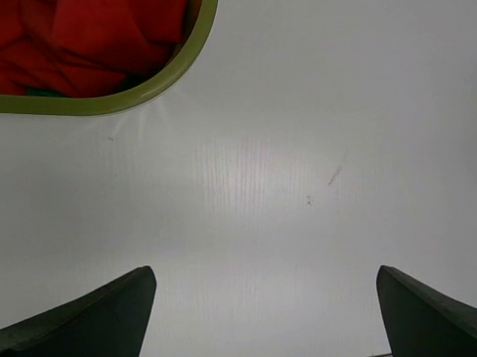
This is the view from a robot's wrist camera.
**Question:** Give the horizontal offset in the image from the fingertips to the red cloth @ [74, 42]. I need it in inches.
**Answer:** Best guess: 4.5 in left.

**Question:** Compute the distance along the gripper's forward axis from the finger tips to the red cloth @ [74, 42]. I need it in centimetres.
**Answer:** 14.7 cm.

